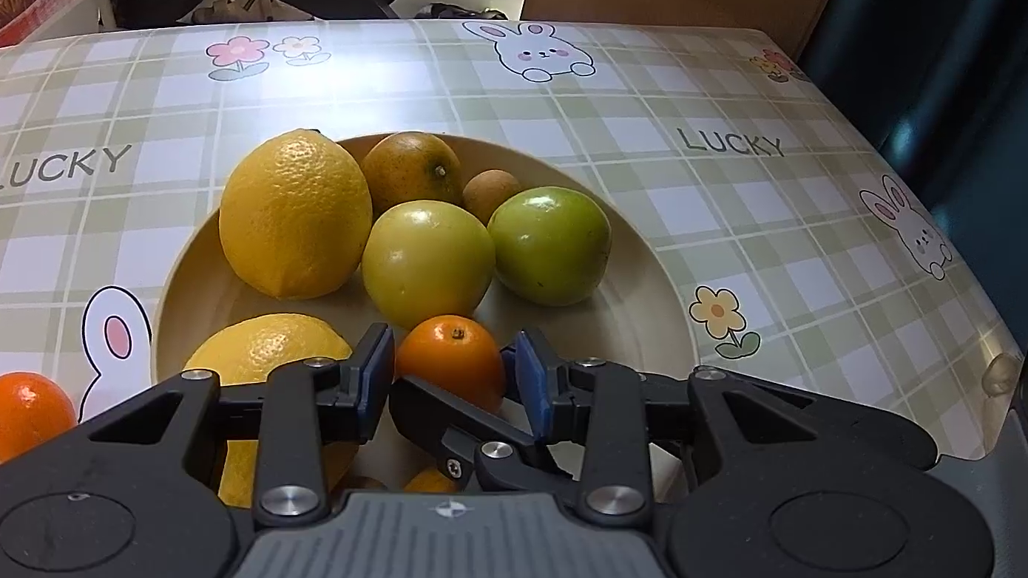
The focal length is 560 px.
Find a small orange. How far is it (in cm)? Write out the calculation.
Location: (452, 353)
Edge pixels: (406, 337), (504, 374)
Size in pixels = √((504 − 406)² + (374 − 337)²) = 105 px
Real size ≈ 2.9 cm
Distance from the camera = focal length × real size ÷ size in pixels = 560 × 2.9 ÷ 105 = 15.5 cm
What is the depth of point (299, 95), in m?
0.295
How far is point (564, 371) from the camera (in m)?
0.113
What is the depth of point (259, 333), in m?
0.140
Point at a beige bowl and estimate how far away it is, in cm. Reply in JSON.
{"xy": [633, 323], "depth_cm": 21.0}
